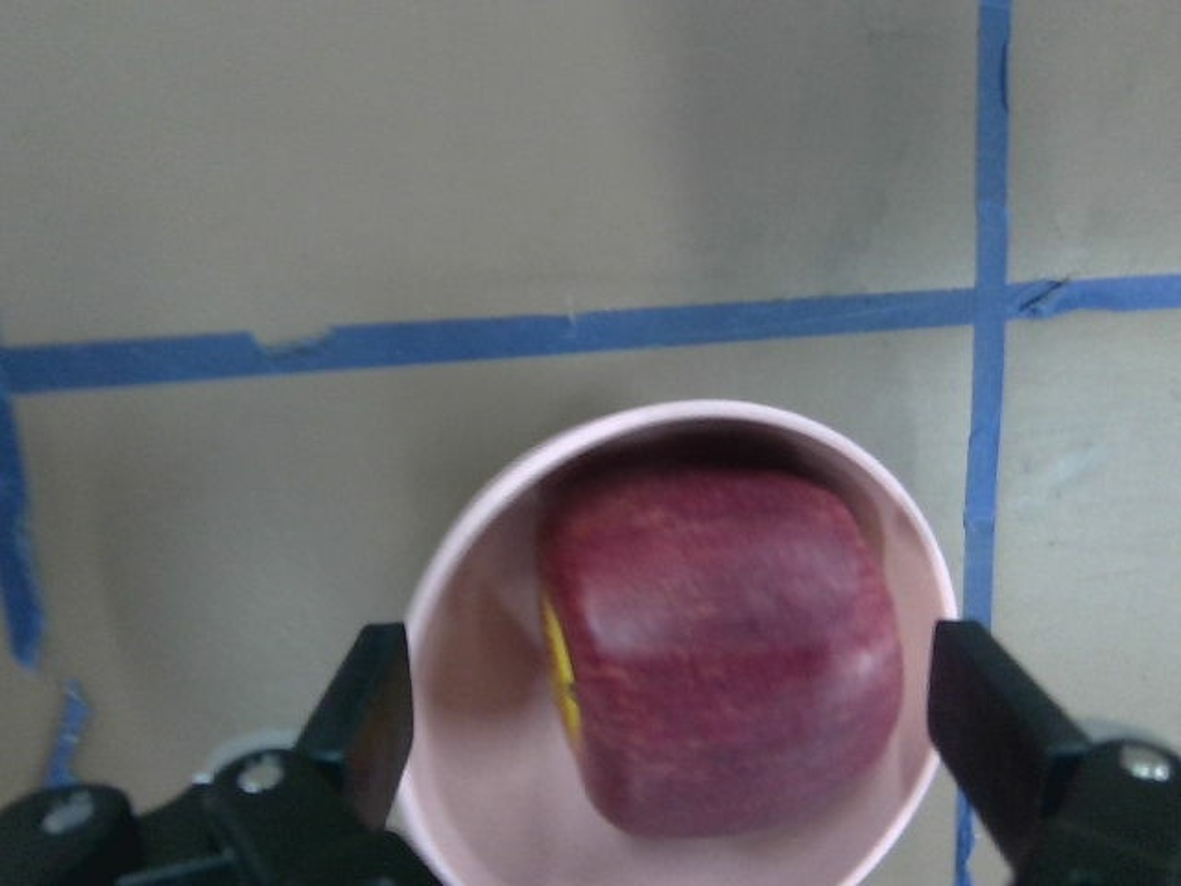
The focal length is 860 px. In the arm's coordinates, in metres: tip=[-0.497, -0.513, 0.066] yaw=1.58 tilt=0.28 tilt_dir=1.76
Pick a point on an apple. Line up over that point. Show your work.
Apple: pixel (720, 610)
Where the gripper would land: (667, 649)
Offset right in the picture ≈ 0.008 m
Offset up in the picture ≈ 0.009 m
Picture right, in the arm's axes = (cos(yaw), sin(yaw)) = (cos(1.58), sin(1.58)) = (-0.009, 1.000)
Picture up, in the arm's axes = (-sin(yaw), cos(yaw)) = (-1.000, -0.009)
Move = offset right × picture right + offset up × picture up = 0.008 × (-0.009, 1.000) + 0.009 × (-1.000, -0.009) = (-0.009, 0.008) m
Target = tip + move = (-0.497, -0.513) + (-0.009, 0.008) = (-0.506, -0.505) m
Distance to move = √((-0.009)² + 0.008²) = 0.012 m
Lined up already (within 0.02 m)? 0.012 < 0.02, so yes
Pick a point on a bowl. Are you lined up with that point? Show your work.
Bowl: pixel (519, 816)
Where the gripper would land: (667, 649)
Offset right in the picture ≈ -0.022 m
Offset up in the picture ≈ -0.057 m
Picture right, in the arm's axes = (cos(yaw), sin(yaw)) = (cos(1.58), sin(1.58)) = (-0.009, 1.000)
Picture up, in the arm's axes = (-sin(yaw), cos(yaw)) = (-1.000, -0.009)
Move = offset right × picture right + offset up × picture up = -0.022 × (-0.009, 1.000) + (-0.057) × (-1.000, -0.009) = (0.057, -0.021) m
Target = tip + move = (-0.497, -0.513) + (0.057, -0.021) = (-0.440, -0.534) m
Distance to move = √(0.057² + (-0.021)²) = 0.061 m
Lined up (within 0.02 m)? 0.061 ≥ 0.02, so no
